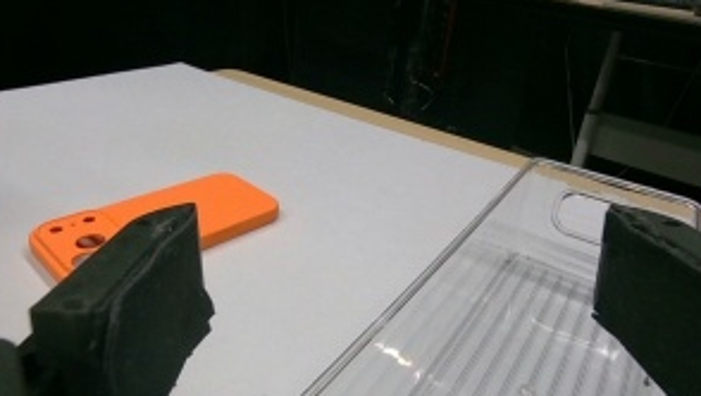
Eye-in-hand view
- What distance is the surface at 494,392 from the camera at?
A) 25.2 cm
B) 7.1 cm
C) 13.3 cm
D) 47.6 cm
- A) 25.2 cm
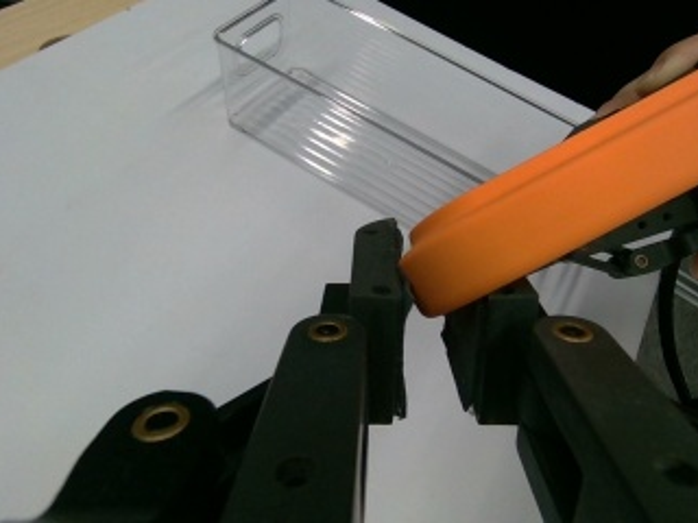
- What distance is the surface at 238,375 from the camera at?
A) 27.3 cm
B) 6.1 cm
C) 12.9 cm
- A) 27.3 cm
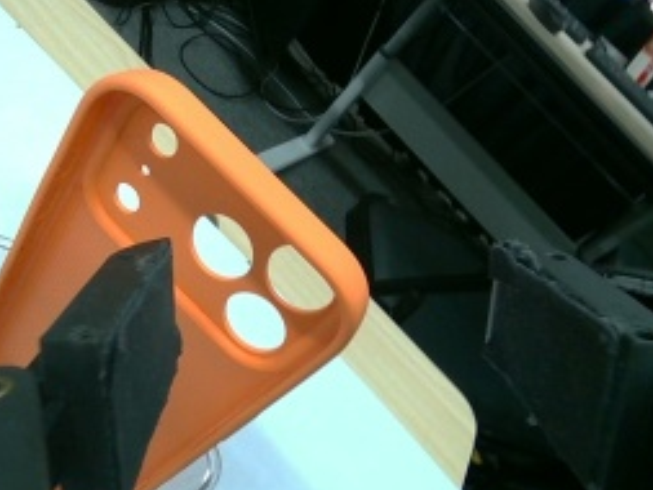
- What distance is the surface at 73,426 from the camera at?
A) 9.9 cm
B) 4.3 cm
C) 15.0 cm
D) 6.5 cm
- D) 6.5 cm
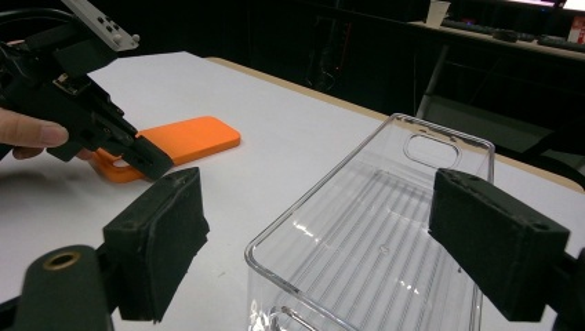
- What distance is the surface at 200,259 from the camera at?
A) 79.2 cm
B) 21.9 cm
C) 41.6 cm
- B) 21.9 cm
